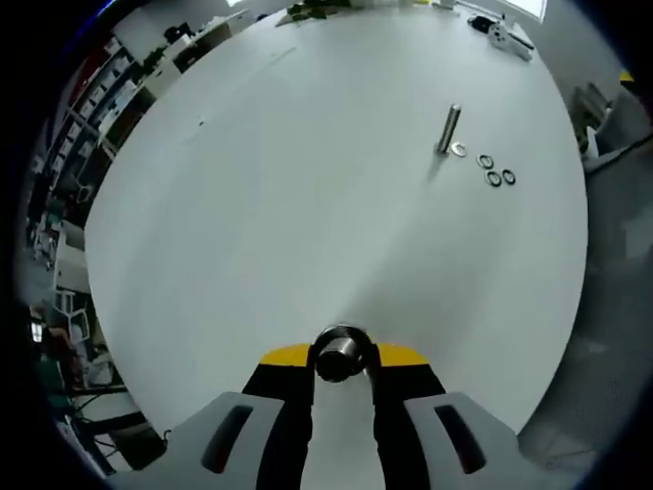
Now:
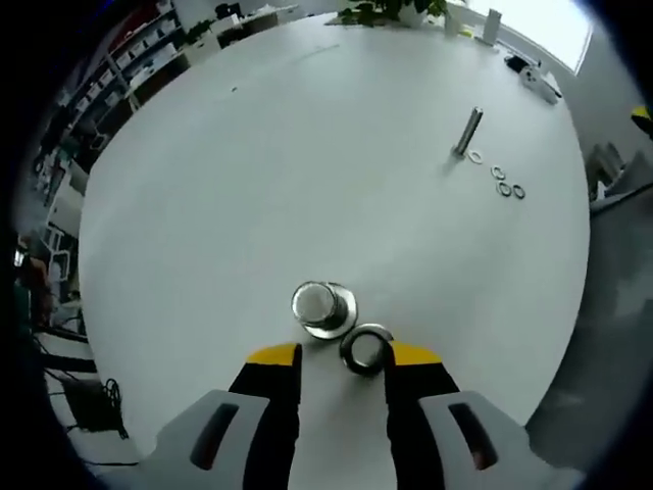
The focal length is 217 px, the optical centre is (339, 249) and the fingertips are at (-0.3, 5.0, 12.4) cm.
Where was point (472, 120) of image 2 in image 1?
[451, 118]
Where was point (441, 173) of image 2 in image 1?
[426, 176]
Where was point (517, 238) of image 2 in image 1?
[512, 228]
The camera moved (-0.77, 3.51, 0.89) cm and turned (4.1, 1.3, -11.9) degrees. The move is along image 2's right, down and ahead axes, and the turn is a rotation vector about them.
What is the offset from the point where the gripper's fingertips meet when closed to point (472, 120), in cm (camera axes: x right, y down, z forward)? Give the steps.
Match in image 1: (451, 118)
Lens distortion: too large to triangulate
Depth ≈ 13.7 cm
Right of the camera ≈ 11.6 cm
Down from the camera ≈ -11.2 cm
From the fingertips = (right, down, depth) - fingertips = (11.6, -11.2, 13.7) - (-0.3, 5.0, 12.4) = (11.9, -16.2, 1.3) cm
Would the fingertips close on that exact spot? no
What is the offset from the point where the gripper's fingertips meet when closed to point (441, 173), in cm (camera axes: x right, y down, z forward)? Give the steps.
Match in image 1: (426, 176)
Lens distortion: too large to triangulate
Depth ≈ 17.7 cm
Right of the camera ≈ 9.4 cm
Down from the camera ≈ -7.2 cm
From the fingertips = (right, down, depth) - fingertips = (9.4, -7.2, 17.7) - (-0.3, 5.0, 12.4) = (9.7, -12.2, 5.3) cm
Would the fingertips close on that exact spot? no
